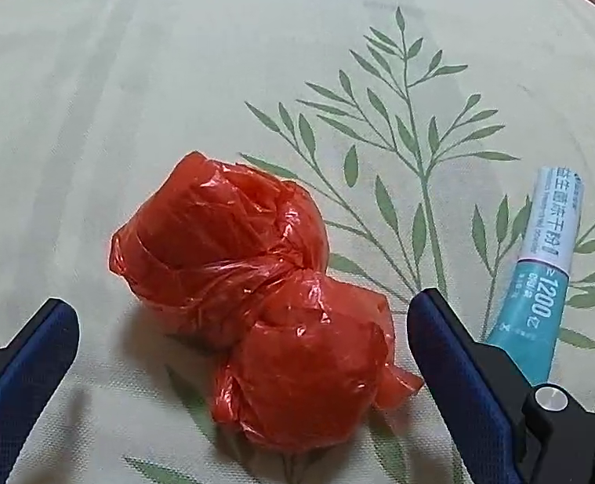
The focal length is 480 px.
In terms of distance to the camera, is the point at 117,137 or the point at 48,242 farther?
the point at 117,137

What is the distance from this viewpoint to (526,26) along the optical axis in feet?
0.783

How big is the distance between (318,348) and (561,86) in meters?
0.197

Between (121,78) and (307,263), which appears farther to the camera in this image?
(121,78)

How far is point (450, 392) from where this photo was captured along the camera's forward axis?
96 mm

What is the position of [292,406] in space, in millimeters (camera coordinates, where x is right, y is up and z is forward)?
(0, -35, 99)

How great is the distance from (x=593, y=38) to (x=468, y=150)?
0.543 ft

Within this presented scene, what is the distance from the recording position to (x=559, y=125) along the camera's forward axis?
191mm

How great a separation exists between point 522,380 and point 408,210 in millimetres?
85

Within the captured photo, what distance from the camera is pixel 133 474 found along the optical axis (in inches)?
4.28

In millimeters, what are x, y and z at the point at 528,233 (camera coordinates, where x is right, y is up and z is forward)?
(78, 1, 149)

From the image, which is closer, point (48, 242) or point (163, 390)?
point (163, 390)

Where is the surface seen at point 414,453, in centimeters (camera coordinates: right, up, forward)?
(3.2, -5.6, 11.7)

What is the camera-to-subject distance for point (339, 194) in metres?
0.163

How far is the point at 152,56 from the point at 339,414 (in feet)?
0.581

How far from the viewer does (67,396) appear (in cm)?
11.8

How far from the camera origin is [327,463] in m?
0.115

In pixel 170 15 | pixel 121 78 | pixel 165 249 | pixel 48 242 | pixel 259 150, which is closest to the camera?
pixel 165 249

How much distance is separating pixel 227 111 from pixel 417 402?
0.127 m

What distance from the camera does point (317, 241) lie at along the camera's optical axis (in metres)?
0.118

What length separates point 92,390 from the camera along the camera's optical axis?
0.120m

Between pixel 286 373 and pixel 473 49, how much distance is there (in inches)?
7.66

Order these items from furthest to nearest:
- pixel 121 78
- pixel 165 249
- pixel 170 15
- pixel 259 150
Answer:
pixel 170 15 → pixel 121 78 → pixel 259 150 → pixel 165 249
